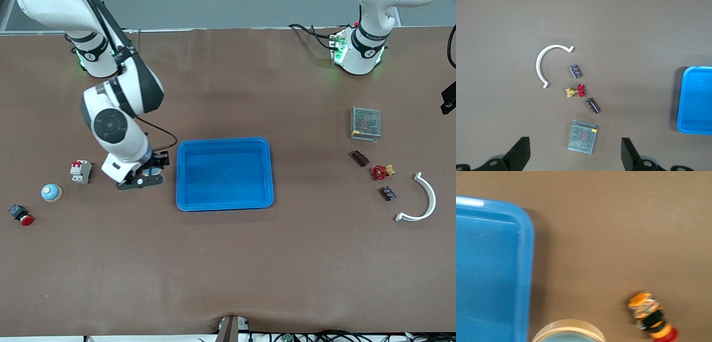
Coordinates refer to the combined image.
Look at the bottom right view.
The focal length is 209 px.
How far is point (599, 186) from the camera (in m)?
0.270
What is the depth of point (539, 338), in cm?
13.5
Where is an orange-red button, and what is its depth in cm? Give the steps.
Location: (652, 320)
Edge pixels: (639, 328), (663, 312)
Size in the image = √((663 − 639)² + (328 − 312)²) = 29 px
Actual size ≈ 4.0 cm
Distance = focal length × actual size ÷ size in the image = 209 × 4.0 ÷ 29 = 28.8 cm
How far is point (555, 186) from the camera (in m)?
0.269
